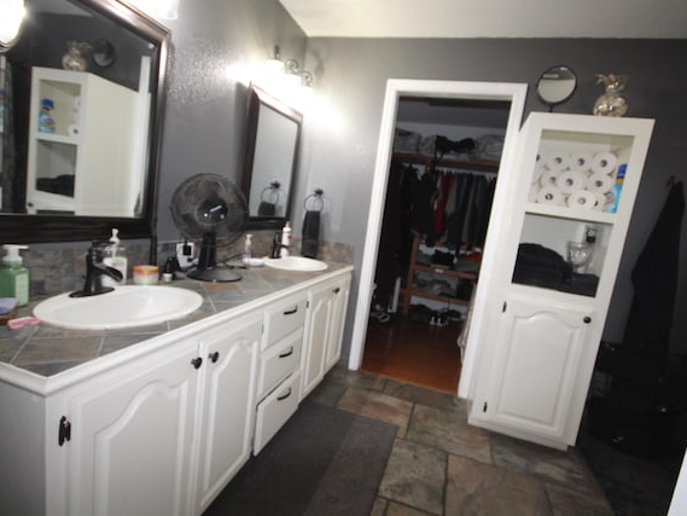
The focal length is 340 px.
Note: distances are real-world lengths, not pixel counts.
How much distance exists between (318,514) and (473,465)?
0.86 meters

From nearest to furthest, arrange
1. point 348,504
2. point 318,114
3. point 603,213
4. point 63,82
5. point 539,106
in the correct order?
1. point 63,82
2. point 348,504
3. point 603,213
4. point 539,106
5. point 318,114

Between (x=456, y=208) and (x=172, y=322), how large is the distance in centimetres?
314

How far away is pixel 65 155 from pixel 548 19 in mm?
2404

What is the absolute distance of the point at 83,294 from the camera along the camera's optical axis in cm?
111

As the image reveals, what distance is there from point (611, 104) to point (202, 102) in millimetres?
2096

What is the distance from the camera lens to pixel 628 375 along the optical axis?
194 cm

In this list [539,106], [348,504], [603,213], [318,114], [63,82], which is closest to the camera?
[63,82]

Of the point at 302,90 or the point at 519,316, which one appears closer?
the point at 519,316

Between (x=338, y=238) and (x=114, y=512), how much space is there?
194cm

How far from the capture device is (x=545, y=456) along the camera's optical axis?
6.22 ft

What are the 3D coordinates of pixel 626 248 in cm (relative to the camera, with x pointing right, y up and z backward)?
(175, 6, -207)

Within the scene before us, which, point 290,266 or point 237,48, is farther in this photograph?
point 290,266

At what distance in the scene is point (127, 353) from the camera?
818 millimetres

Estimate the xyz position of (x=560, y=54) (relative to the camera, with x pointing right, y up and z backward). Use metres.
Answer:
(1.33, 1.24, -2.05)

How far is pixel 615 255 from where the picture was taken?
5.80 ft

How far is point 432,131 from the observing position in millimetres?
4064

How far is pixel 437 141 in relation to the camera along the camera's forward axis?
3.41 m

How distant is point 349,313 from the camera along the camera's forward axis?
259 cm

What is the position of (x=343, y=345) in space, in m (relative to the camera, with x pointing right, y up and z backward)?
(0.00, -0.67, -2.63)

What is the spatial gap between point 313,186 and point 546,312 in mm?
1750

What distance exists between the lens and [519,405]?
1972mm
